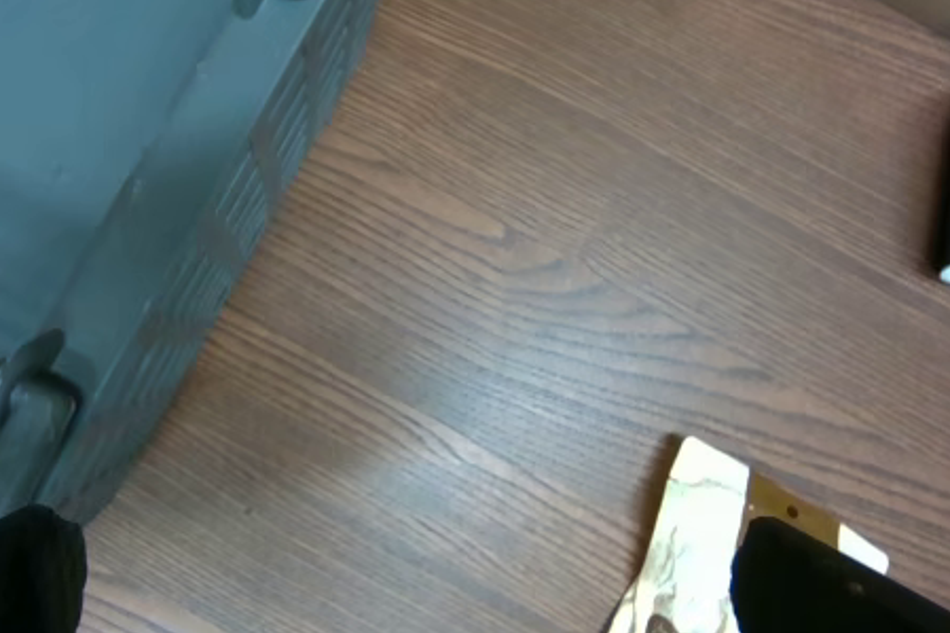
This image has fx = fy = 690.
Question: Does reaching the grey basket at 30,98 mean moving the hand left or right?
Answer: Going by the photo, left.

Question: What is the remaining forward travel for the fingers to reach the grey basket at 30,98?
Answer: Around 33.6 centimeters forward.

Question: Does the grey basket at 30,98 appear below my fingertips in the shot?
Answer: No.

